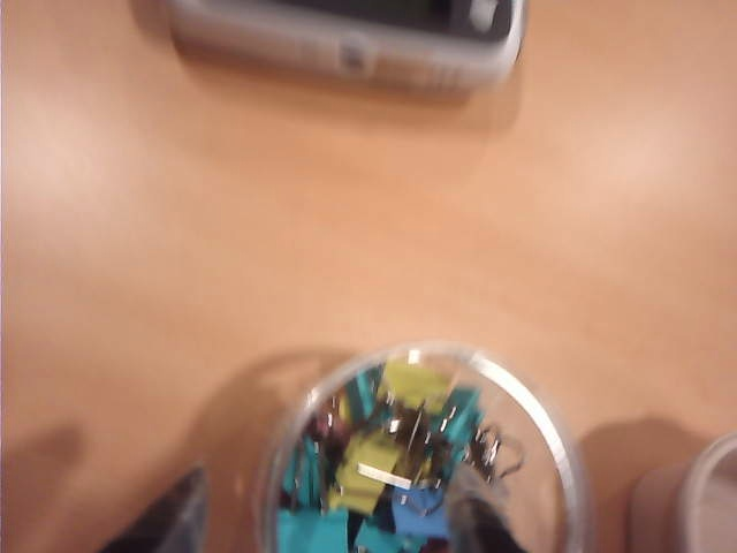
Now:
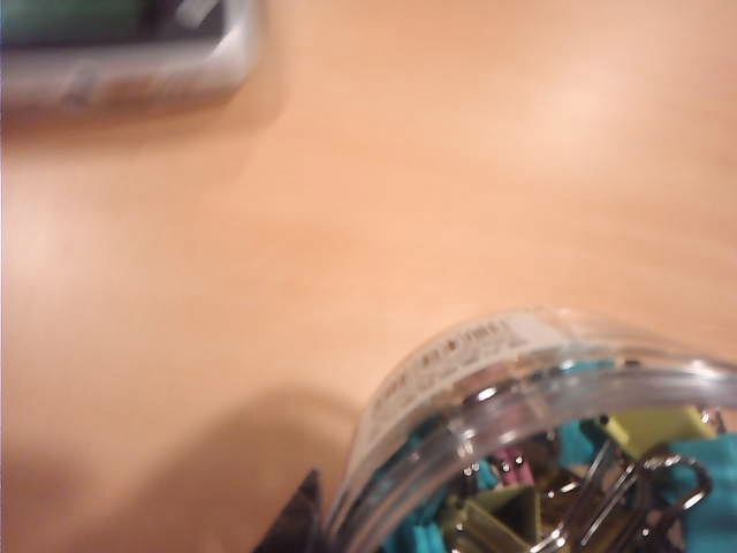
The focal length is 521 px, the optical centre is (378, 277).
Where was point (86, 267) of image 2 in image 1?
[317, 239]
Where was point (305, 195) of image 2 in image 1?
[525, 215]
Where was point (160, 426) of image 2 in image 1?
hidden
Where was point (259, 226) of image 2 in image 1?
[480, 236]
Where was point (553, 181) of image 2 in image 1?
out of view
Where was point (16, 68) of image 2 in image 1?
[297, 20]
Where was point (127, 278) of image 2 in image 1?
[352, 259]
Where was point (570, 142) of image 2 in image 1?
out of view
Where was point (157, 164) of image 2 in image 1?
[394, 150]
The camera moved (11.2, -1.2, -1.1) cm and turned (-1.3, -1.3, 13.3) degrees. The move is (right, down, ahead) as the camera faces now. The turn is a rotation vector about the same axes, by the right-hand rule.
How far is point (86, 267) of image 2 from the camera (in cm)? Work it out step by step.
In image 1: (317, 239)
Lens distortion: small
Without the rotation = (317, 239) rotated by (1.3, 1.3, -13.3) degrees = (320, 241)
Disparity in x = 320 - 86 = 234 px
Pixels from centre = 320 - 378 = -58 px
Depth = (focal length · move right - pixels from centre · move ahead) / disparity = (521 · 11.2 - (-58) · (-1.1)) / 234 = (5835.2 - 63.8) / 234 = 5771.4 / 234 = 24.7 cm
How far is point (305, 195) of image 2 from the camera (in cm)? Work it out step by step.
In image 1: (525, 215)
Lens distortion: small
Without the rotation = (525, 215) rotated by (1.3, 1.3, -13.3) degrees = (518, 169)
Disparity in x = 518 - 305 = 213 px
Pixels from centre = 518 - 378 = 140 px
Depth = (focal length · move right - pixels from centre · move ahead) / disparity = (521 · 11.2 - 140 · (-1.1)) / 213 = (5835.2 - (-154)) / 213 = 5989.2 / 213 = 28.1 cm
